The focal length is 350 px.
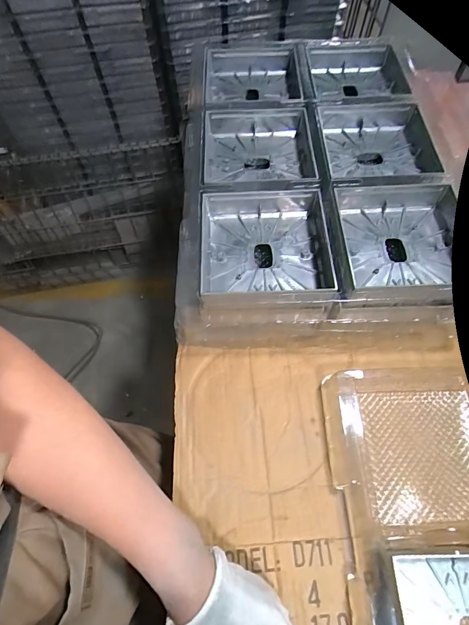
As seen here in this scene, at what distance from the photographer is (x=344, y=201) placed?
426mm

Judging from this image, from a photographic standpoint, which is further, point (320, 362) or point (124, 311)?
point (124, 311)

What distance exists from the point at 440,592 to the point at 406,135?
550 millimetres

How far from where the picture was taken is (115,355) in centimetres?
125.4

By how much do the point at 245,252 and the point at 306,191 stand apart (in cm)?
10.4

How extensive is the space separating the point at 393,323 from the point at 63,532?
37.1 centimetres

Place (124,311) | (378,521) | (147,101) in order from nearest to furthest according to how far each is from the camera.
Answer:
1. (378,521)
2. (147,101)
3. (124,311)

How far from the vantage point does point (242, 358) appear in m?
0.426

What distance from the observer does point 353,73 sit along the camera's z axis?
598 millimetres

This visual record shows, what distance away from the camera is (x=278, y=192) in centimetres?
40.7

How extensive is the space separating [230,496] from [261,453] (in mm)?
53

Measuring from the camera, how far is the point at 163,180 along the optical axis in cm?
101.5

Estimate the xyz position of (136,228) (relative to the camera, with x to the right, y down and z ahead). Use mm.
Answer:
(-314, -270, 1124)

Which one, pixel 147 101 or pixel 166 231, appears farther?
pixel 166 231

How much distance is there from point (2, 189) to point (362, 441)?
1.143 m

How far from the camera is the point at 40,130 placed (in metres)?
1.017

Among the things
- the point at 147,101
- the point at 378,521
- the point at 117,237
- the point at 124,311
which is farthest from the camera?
the point at 124,311

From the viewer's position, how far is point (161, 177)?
39.77 inches

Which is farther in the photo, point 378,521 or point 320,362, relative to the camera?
point 320,362

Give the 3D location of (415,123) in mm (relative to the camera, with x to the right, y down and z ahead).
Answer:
(258, -271, 499)

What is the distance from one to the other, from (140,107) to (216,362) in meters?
0.933

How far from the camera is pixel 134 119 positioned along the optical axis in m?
1.057

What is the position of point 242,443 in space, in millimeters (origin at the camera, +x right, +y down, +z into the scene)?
(9, 143, 380)
